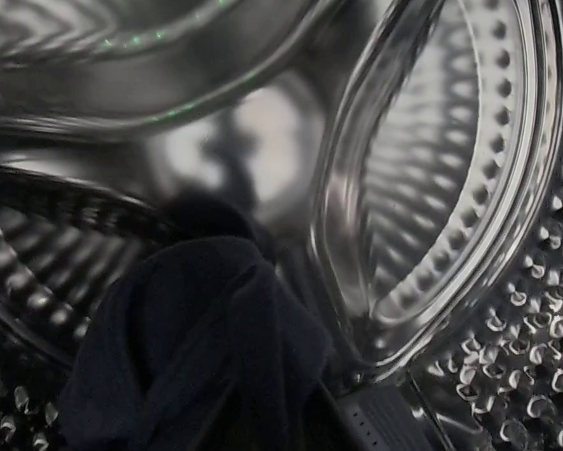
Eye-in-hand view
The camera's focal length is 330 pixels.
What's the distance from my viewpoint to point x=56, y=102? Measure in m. 0.137m
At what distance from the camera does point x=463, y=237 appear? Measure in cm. 27.8cm
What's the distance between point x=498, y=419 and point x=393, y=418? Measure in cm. 7.9cm
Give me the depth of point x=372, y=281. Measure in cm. 24.3cm
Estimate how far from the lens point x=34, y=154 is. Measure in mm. 149mm
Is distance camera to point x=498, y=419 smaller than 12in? Yep
